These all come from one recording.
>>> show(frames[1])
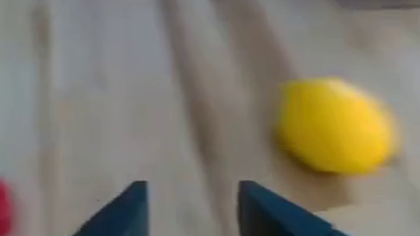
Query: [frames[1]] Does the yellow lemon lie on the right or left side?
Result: Right.
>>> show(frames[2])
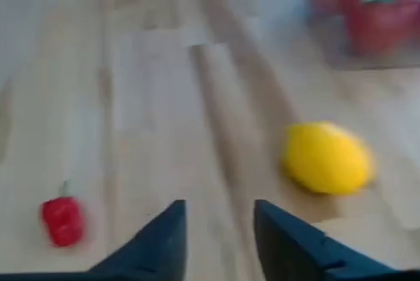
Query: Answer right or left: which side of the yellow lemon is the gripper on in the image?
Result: Left.
